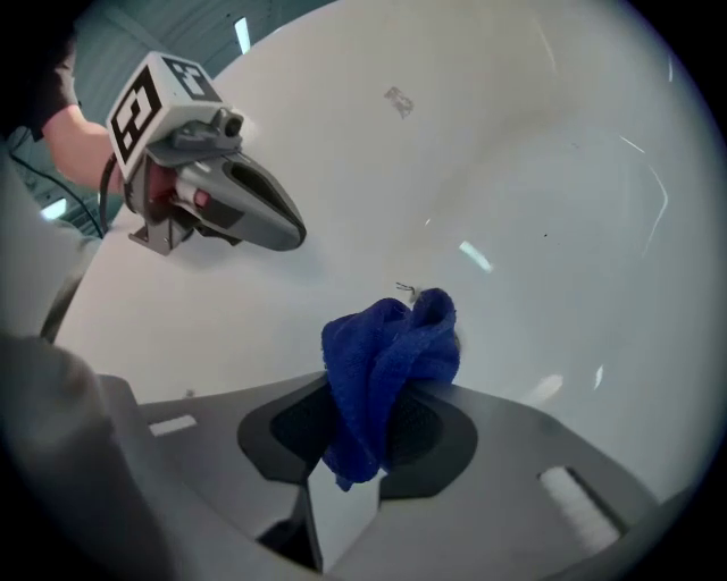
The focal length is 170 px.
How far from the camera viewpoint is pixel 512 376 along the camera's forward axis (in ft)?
0.478

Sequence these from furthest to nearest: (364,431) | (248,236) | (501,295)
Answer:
(501,295), (248,236), (364,431)

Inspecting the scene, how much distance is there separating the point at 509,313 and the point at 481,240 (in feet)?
0.438

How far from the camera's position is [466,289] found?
23.3 cm

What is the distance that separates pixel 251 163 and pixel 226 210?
0.079 metres

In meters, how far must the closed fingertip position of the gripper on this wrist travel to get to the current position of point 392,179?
0.312

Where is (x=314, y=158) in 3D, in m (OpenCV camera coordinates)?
(-0.077, -0.205, 0.226)

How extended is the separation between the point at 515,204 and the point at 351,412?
37.6cm

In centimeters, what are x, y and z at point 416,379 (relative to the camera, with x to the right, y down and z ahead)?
(2.8, 4.8, 8.2)

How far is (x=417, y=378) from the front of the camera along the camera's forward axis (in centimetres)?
8.3

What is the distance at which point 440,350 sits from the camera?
87mm

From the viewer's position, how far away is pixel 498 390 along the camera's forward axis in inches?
5.86

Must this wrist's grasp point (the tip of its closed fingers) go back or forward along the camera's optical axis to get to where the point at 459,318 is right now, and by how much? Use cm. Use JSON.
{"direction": "forward", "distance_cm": 11.6}

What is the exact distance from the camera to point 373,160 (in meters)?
0.256

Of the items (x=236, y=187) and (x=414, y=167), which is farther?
(x=414, y=167)

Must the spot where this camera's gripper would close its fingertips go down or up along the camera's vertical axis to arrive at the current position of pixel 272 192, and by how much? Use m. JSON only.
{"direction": "up", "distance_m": 0.133}

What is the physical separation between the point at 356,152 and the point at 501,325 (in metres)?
0.337

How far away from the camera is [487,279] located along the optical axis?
217mm

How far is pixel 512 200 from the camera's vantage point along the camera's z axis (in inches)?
9.07

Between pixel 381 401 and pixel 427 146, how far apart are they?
1.321ft

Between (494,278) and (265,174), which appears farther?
(494,278)

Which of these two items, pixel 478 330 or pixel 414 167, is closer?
pixel 478 330

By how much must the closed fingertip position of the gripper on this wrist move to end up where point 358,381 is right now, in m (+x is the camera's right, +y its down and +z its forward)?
(0.005, -0.005, -0.026)

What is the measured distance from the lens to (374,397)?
0.076m

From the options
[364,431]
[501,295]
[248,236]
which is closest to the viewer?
[364,431]

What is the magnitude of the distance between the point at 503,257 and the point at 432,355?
0.753 feet

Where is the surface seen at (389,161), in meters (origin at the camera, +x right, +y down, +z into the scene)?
(0.046, -0.228, 0.265)
